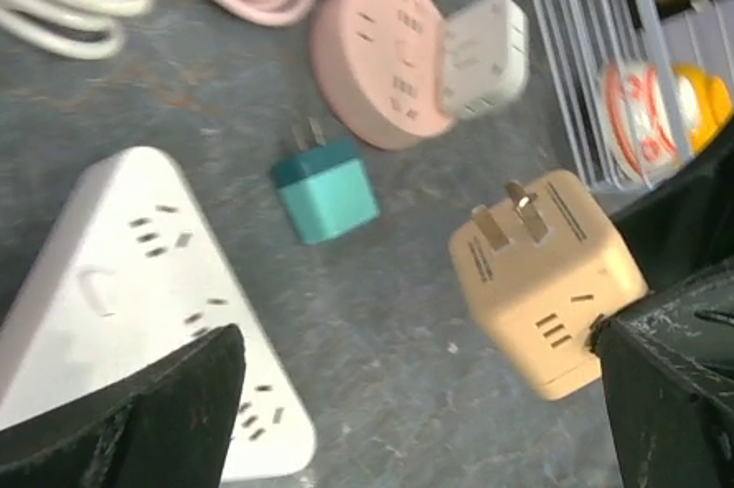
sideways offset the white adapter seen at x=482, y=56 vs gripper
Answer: Probably 1.3 in to the right.
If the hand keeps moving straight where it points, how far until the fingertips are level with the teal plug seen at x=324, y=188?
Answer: 5.9 in in the pointing direction.
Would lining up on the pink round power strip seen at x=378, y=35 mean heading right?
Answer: nope
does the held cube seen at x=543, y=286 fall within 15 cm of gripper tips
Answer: yep
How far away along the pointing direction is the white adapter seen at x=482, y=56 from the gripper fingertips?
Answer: 9.6 in from the fingertips.
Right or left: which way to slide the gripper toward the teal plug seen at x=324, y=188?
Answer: Left, as far as I can tell.
